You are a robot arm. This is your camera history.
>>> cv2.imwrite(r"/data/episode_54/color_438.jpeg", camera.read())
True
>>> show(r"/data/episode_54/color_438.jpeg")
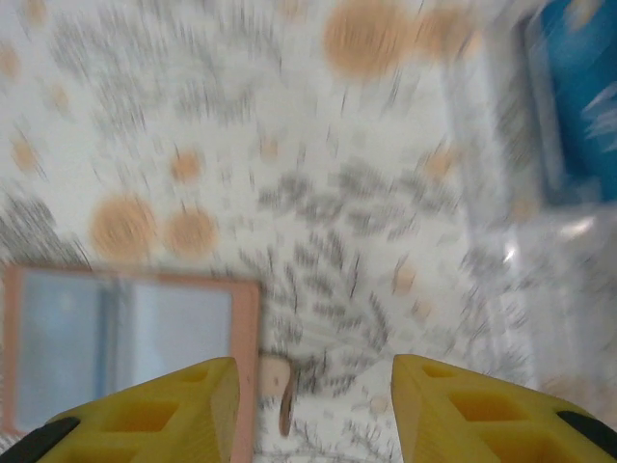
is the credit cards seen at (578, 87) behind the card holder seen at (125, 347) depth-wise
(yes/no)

No

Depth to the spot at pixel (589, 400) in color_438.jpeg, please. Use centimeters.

That's 18.6 cm.

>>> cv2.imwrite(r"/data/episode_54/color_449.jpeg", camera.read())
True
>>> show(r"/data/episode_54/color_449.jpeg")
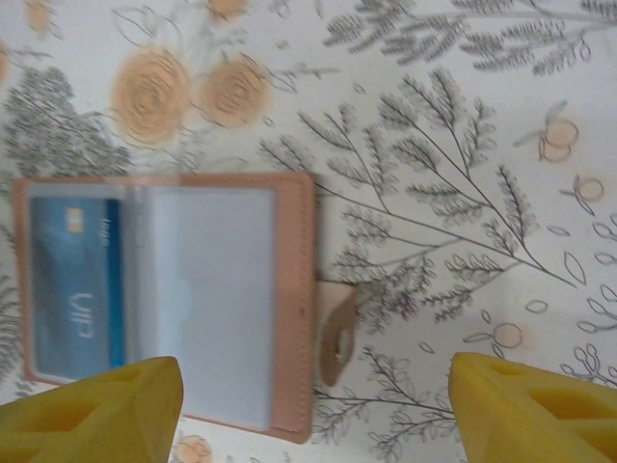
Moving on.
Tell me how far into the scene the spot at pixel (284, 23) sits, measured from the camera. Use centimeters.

14.6 cm from the camera.

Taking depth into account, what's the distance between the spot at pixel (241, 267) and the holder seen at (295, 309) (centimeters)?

Around 2.7 cm.

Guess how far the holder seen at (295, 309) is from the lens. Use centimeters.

About 14.2 cm from the camera.

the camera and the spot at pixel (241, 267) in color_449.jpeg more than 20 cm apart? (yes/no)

No

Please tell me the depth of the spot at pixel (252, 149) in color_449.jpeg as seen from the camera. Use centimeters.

Depth: 15.3 cm.

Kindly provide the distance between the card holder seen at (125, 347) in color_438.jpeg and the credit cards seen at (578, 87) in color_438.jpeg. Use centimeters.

About 25.2 cm, straight-line.

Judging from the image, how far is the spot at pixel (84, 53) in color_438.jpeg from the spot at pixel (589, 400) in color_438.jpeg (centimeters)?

~33.4 cm

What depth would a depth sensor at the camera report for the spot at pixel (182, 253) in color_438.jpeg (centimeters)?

The camera is 21.3 cm from the spot at pixel (182, 253) in color_438.jpeg.

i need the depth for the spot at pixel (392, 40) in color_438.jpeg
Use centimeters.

Estimated at 19.7 cm.

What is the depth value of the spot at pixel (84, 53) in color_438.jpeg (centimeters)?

Approximately 22.0 cm.

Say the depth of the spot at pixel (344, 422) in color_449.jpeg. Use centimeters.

14.9 cm or so.

